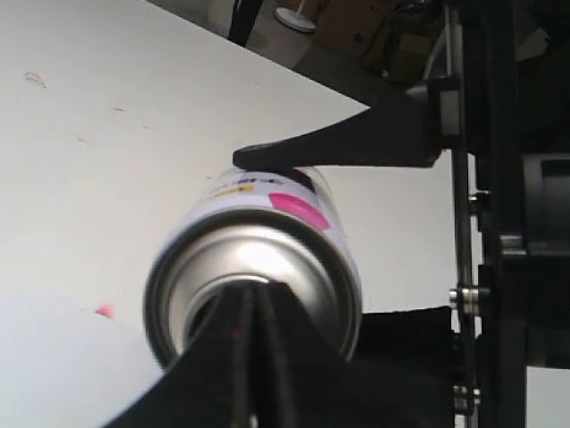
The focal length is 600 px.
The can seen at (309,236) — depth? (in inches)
5.6 in
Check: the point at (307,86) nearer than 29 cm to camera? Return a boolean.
False
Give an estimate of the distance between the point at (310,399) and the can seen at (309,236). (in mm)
68 mm
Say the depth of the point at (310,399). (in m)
0.077 m
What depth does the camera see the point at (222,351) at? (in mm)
89 mm
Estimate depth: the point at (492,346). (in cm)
18.2 cm
